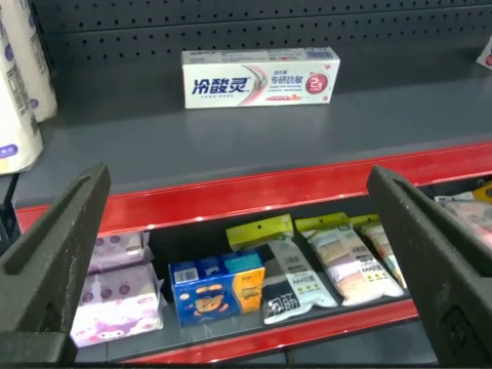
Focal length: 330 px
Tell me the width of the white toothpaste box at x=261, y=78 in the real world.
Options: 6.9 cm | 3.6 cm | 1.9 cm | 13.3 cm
6.9 cm
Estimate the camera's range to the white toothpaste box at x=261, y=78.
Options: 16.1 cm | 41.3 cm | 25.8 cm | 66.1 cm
41.3 cm
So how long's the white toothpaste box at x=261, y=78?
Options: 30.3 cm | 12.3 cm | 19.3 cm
19.3 cm
